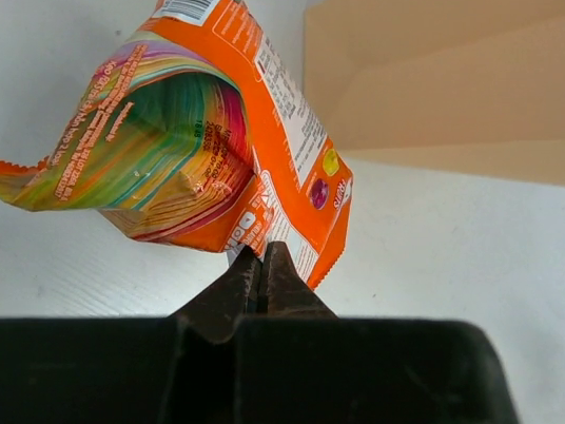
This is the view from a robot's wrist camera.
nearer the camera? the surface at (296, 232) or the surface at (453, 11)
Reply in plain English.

The surface at (296, 232) is the nearer one.

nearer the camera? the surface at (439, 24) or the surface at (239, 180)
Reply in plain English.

The surface at (239, 180) is the nearer one.

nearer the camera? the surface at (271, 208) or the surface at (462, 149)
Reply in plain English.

The surface at (271, 208) is the nearer one.

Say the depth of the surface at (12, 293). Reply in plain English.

It's about 0.237 m away.

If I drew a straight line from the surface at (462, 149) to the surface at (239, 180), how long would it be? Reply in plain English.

0.129 m

